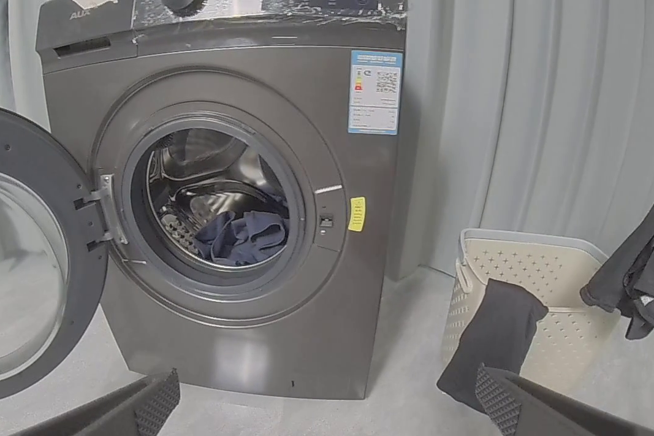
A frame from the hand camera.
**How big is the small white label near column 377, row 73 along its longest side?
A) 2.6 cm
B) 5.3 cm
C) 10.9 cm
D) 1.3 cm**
C) 10.9 cm

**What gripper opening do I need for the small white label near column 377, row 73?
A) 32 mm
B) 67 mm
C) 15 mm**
B) 67 mm

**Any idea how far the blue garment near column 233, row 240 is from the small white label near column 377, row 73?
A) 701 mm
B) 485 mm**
B) 485 mm

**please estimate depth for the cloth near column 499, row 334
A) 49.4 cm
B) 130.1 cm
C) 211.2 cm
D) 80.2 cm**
A) 49.4 cm

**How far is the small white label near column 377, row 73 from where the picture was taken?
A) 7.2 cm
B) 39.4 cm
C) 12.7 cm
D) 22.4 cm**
B) 39.4 cm

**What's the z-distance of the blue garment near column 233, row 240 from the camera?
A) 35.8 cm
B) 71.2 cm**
B) 71.2 cm

